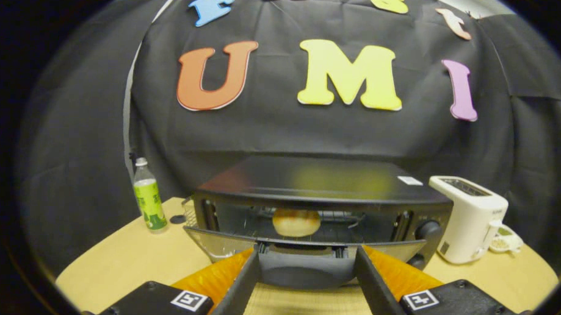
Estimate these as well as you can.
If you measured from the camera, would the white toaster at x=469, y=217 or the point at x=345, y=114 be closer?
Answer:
the white toaster at x=469, y=217
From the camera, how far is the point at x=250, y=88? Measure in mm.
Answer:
roughly 623 millimetres
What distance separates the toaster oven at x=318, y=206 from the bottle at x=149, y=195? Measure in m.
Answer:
roughly 0.401 metres
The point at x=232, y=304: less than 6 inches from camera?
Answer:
yes
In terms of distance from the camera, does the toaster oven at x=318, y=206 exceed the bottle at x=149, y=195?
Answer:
no
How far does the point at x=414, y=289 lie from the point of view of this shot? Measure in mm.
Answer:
roughly 59 millimetres
